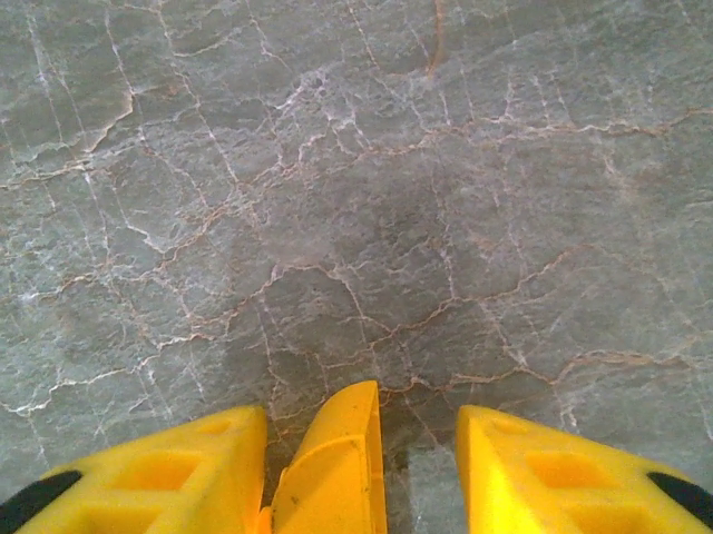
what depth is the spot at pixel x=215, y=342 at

11.3 cm

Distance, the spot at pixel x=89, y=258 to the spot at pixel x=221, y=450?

7.3 cm

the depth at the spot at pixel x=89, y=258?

11.5 cm

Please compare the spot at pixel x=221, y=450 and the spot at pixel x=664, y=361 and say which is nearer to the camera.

The spot at pixel x=221, y=450

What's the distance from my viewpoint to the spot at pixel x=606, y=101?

10.0 cm

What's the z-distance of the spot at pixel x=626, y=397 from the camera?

10.2 cm

